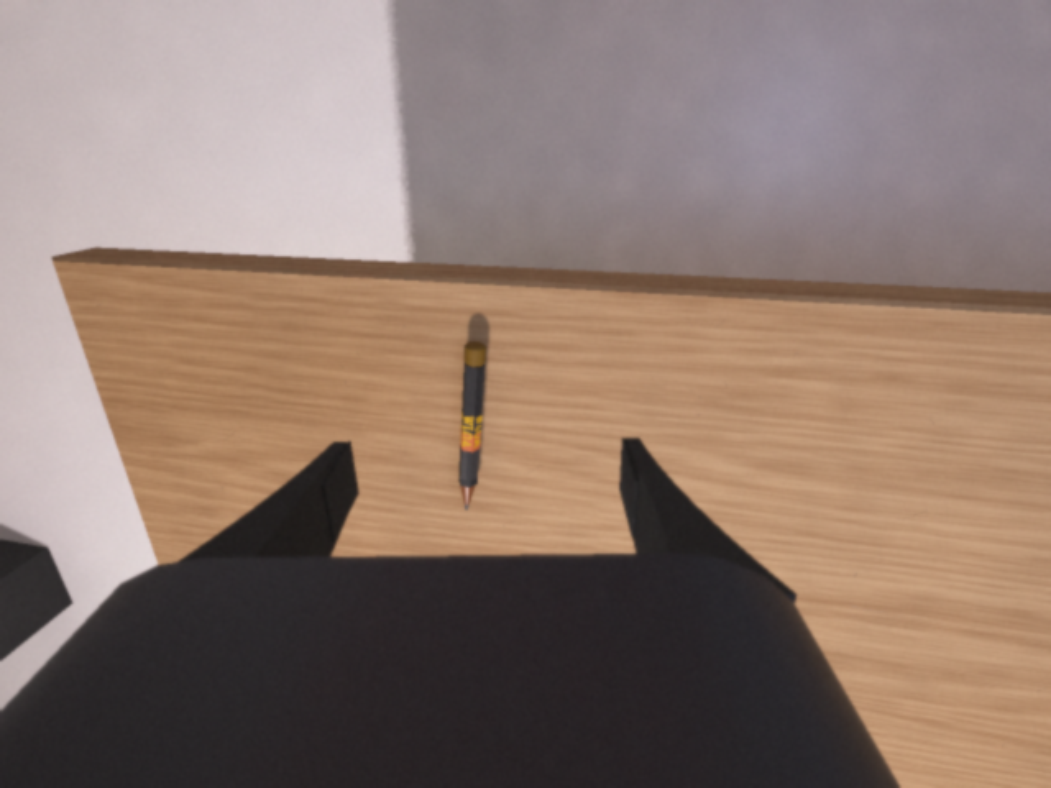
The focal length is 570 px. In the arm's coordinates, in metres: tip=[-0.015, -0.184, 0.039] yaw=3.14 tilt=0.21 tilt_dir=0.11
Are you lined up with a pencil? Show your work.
Pencil: pixel (472, 417)
Where the gripper would land: (563, 320)
Gap right in the picture ≈ -0.042 m
Gap up in the picture ≈ -0.046 m
Picture right, in the arm's axes = (cos(yaw), sin(yaw)) = (cos(3.14), sin(3.14)) = (-1.000, 0.002)
Picture up, in the arm's axes = (-sin(yaw), cos(yaw)) = (-0.002, -1.000)
Move = gap right * picture right + gap up * picture up = -0.042 * (-1.000, 0.002) + (-0.046) * (-0.002, -1.000) = (0.042, 0.046) m
Goal = tip + move = (-0.015, -0.184) + (0.042, 0.046) = (0.027, -0.138) m
Length of the move = sqrt(0.042^2 + 0.046^2) = 0.062 m
Lined up (within 0.02 m)? 0.062 >= 0.02, so no
